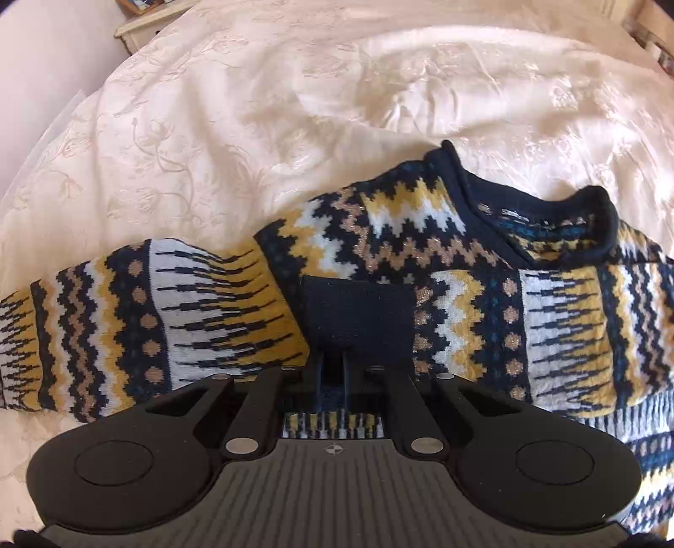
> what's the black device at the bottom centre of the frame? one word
gripper
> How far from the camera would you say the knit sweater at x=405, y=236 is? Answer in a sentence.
Relative to the camera, the knit sweater at x=405, y=236 sits at a depth of 20.0 centimetres.
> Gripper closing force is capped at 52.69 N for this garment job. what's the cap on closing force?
52.69 N
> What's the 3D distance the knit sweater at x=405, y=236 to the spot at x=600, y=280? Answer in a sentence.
The 3D distance between the knit sweater at x=405, y=236 and the spot at x=600, y=280 comes to 17.2 centimetres.
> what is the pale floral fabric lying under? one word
sweater
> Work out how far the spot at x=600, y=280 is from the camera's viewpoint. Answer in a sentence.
The picture puts the spot at x=600, y=280 at a depth of 18.5 centimetres.
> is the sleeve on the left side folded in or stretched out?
stretched out
